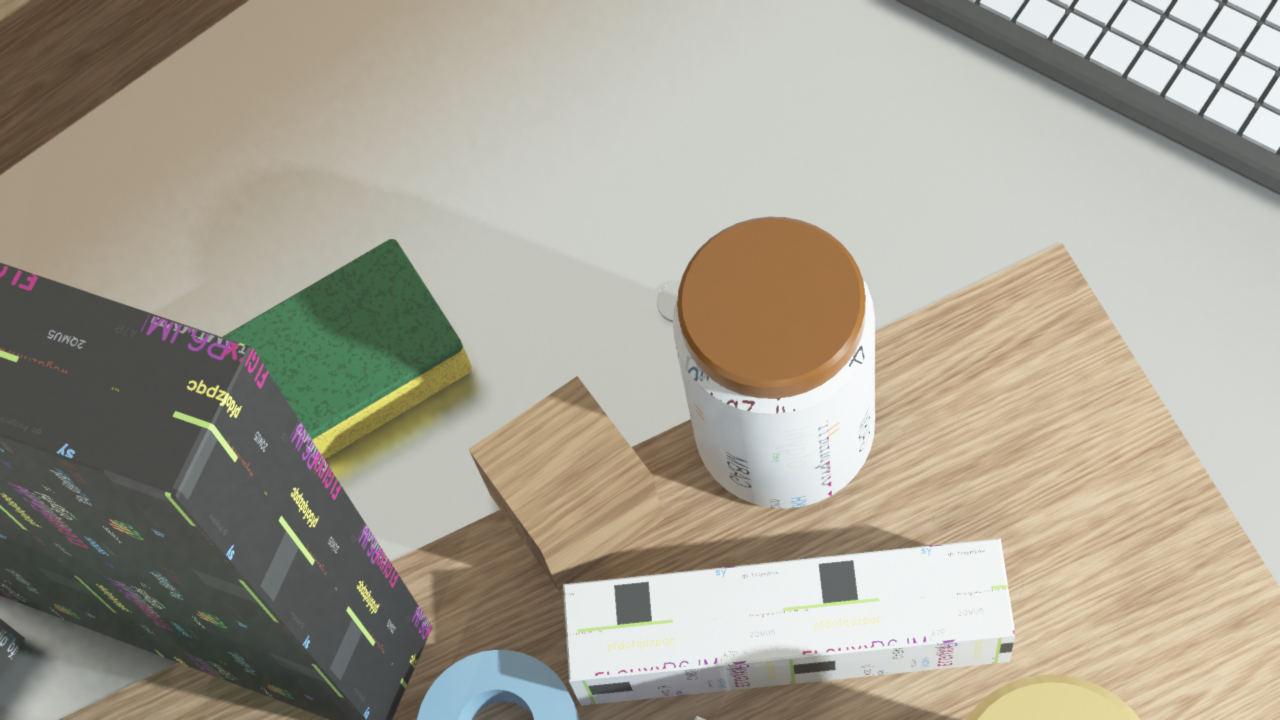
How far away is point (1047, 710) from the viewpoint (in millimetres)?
776

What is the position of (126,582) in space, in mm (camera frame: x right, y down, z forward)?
(-187, 81, 801)

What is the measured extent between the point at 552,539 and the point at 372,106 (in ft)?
0.860

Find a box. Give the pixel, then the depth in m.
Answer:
(788, 622), 0.872 m

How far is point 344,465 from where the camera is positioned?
96.2 cm

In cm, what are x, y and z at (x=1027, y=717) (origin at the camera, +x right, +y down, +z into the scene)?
(13.7, 12.6, 77.6)

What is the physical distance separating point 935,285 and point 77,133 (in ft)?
1.352

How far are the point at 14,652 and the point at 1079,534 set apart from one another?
45.5 centimetres

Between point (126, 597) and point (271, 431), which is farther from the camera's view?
point (126, 597)

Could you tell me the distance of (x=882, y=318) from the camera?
3.164 feet

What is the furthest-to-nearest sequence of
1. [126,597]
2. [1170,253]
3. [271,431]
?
[1170,253] > [126,597] > [271,431]

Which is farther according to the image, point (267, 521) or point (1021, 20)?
point (1021, 20)

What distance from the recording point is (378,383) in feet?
3.093

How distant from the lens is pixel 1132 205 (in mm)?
974

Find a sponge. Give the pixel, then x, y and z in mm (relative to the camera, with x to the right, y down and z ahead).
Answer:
(357, 347), at (-122, -5, 951)

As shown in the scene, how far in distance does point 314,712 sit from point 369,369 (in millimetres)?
148

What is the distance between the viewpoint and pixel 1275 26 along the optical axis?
0.986 metres

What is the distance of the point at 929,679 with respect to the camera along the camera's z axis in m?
0.897

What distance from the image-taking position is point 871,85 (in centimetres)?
101.2
